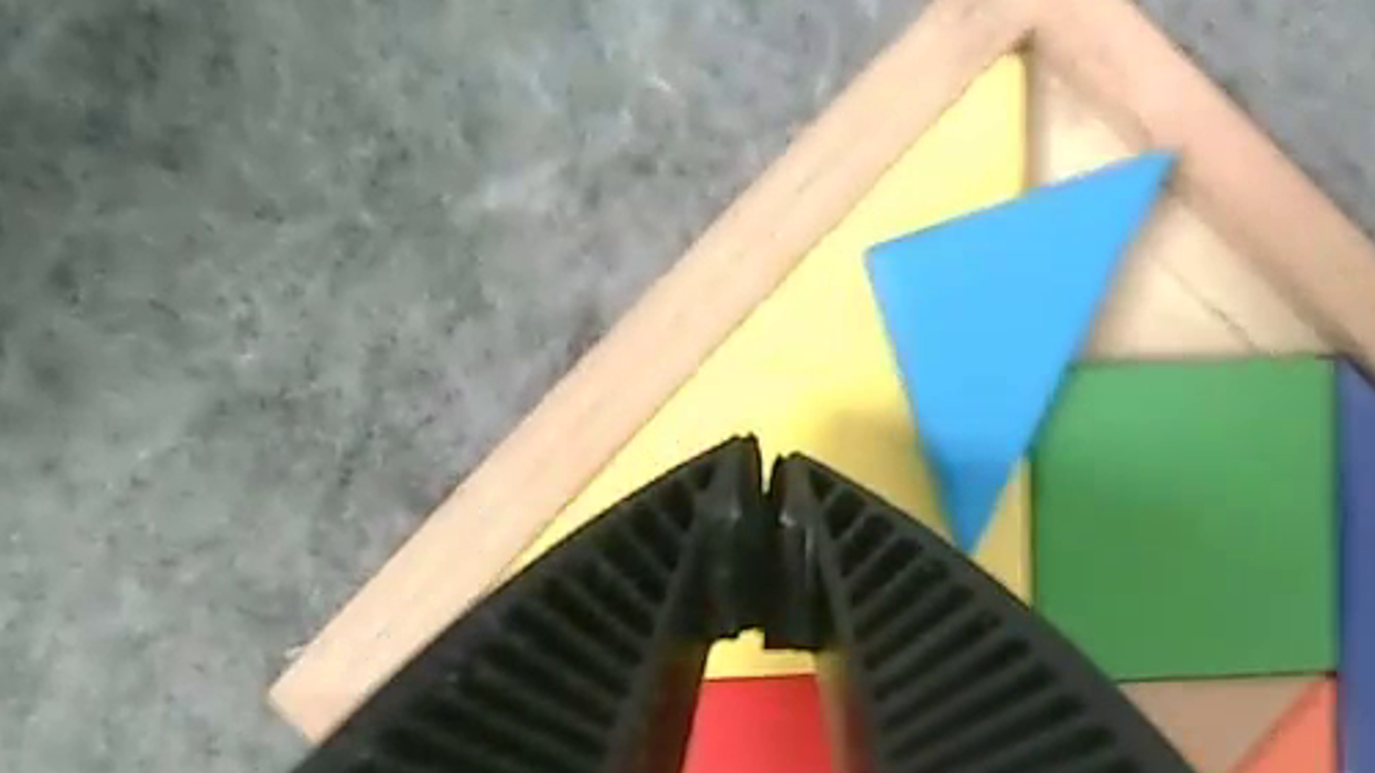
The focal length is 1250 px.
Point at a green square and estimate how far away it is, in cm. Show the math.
Location: (1181, 513)
Endpoints: (1182, 361), (1189, 677)
Apparent size = sqrt((1189 - 1182)^2 + (677 - 361)^2) = 316 px
Actual size ≈ 3.7 cm
Depth = focal length * actual size / apparent size = 1250 * 3.7 / 316 = 14.6 cm
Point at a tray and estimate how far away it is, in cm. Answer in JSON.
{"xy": [675, 331], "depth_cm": 14.2}
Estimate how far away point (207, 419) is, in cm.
14.5
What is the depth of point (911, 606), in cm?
10.2
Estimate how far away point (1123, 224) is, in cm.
14.6
